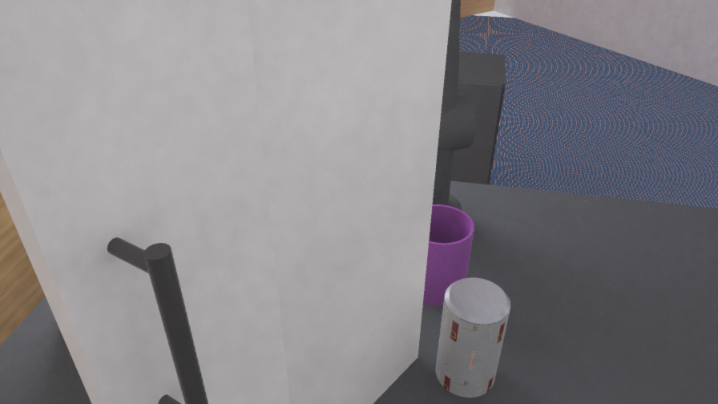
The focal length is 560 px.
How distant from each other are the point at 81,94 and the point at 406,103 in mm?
263

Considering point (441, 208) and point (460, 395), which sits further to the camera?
point (441, 208)

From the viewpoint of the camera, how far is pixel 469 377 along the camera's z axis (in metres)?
0.586

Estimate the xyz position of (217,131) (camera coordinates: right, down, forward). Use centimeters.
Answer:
(-7.2, -3.6, 28.3)

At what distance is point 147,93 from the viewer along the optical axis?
23.8 centimetres

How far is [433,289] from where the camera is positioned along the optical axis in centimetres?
70.9

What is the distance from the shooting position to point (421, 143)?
472 millimetres

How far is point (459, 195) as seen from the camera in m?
0.938

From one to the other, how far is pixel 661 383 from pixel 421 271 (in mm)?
311

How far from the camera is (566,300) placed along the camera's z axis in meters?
0.733

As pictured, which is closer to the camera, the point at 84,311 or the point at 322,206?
the point at 84,311

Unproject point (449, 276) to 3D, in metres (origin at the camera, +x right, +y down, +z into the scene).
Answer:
(0.113, 0.094, 0.698)

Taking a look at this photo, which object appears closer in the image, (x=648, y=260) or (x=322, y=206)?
(x=322, y=206)

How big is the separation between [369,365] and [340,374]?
5.1 centimetres

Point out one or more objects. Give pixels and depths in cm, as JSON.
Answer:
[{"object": "can", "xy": [471, 336], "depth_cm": 55.2}]

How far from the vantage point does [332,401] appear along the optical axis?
1.720 feet

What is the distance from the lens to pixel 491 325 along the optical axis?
543mm

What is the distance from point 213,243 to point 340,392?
28.1 cm
